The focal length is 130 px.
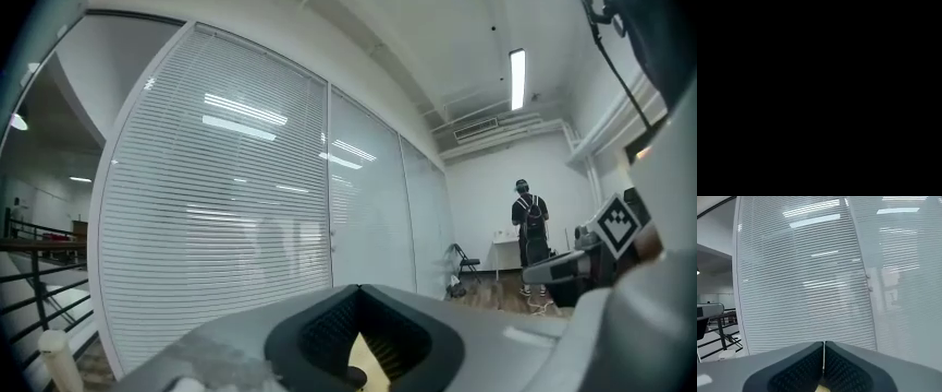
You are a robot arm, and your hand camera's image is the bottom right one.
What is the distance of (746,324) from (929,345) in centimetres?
165.6

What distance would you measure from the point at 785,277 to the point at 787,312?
0.940 feet

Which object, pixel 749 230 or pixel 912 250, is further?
pixel 749 230

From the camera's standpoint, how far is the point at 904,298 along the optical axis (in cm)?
89.1

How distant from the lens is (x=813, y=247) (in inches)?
39.06

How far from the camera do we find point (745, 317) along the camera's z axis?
110.2 centimetres

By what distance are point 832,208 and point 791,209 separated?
1.265 ft

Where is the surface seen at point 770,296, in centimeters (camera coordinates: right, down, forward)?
(-42.3, 3.0, 105.9)

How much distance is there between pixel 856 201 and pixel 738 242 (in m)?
1.205

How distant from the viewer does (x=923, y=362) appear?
2.867 feet

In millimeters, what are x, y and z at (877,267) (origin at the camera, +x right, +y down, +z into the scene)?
(455, -200, 914)

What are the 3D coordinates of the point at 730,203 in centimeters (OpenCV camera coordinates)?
(-115.9, -112.4, 118.0)

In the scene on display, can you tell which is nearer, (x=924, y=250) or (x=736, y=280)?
(x=924, y=250)

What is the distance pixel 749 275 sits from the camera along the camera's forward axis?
1.085 metres

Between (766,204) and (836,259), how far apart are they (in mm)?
922

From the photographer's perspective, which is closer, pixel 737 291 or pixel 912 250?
pixel 912 250

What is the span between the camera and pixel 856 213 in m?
0.924

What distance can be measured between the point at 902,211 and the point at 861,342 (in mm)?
1194

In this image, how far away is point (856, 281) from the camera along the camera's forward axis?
3.111 ft

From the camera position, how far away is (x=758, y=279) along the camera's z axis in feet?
3.519

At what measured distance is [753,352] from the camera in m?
1.096
